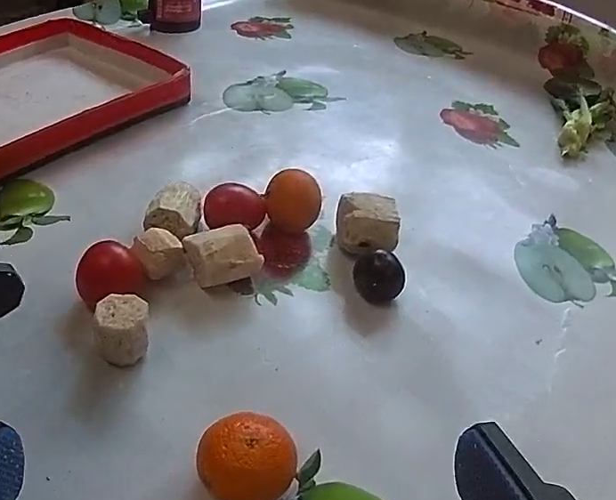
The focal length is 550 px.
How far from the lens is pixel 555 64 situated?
59.8cm

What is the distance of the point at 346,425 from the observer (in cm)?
22.6

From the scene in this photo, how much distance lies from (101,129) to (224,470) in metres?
0.27

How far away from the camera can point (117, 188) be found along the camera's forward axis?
1.074ft

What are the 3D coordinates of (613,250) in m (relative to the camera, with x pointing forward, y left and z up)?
(0.351, -0.221, 0.002)

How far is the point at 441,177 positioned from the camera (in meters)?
0.38

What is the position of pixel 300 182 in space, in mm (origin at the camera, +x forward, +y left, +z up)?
(300, 4, 37)

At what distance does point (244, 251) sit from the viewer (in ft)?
0.87

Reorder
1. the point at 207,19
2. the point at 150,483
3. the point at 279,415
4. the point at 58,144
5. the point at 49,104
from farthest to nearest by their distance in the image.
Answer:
the point at 207,19, the point at 49,104, the point at 58,144, the point at 279,415, the point at 150,483

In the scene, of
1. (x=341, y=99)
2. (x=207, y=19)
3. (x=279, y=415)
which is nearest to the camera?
(x=279, y=415)

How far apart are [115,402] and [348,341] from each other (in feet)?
0.37

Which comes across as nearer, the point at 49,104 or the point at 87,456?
the point at 87,456

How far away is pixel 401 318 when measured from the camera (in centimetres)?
27.7

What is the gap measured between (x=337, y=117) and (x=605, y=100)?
0.30 meters

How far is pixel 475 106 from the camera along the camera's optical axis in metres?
0.49

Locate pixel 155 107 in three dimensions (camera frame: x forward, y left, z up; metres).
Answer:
(0.387, 0.111, 0.107)

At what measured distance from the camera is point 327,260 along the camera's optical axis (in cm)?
30.2

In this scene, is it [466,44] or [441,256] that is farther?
[466,44]

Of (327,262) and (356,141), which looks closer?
(327,262)

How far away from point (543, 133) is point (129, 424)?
1.423 ft

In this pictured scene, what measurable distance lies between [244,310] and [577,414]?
0.18 metres

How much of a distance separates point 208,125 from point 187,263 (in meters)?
0.15

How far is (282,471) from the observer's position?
0.593ft
